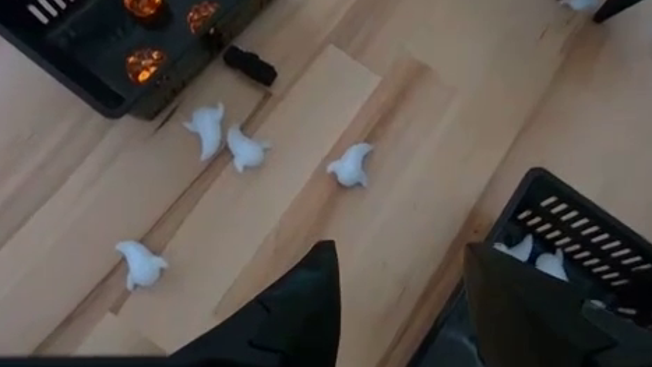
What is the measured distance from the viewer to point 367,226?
268mm

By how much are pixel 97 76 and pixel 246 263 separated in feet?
0.476

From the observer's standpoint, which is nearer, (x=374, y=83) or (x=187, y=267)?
(x=187, y=267)

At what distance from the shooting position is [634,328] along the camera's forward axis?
0.061 metres

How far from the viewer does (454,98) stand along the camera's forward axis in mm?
288

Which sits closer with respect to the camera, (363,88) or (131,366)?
(131,366)

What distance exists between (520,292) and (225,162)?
224 millimetres

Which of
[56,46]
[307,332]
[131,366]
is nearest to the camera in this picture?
[131,366]

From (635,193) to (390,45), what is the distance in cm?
18.8

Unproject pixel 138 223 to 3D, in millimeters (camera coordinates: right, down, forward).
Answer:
(-105, 23, 267)

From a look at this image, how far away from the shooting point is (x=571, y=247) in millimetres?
246

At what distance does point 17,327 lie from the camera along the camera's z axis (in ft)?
0.830

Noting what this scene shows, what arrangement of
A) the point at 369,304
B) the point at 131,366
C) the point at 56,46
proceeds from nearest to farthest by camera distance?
1. the point at 131,366
2. the point at 369,304
3. the point at 56,46

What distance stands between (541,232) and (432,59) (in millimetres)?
131

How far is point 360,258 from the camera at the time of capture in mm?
264

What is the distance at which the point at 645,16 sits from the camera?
30.5 centimetres

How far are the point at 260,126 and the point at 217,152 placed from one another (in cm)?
3.0

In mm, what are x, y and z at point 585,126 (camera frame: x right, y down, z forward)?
(173, -38, 285)

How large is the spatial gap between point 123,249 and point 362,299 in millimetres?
135

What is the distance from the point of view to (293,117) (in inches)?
11.14

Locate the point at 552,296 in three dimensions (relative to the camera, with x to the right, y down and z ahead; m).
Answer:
(0.038, 0.019, 0.072)

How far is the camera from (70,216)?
0.267 metres

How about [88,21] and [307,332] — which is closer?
[307,332]
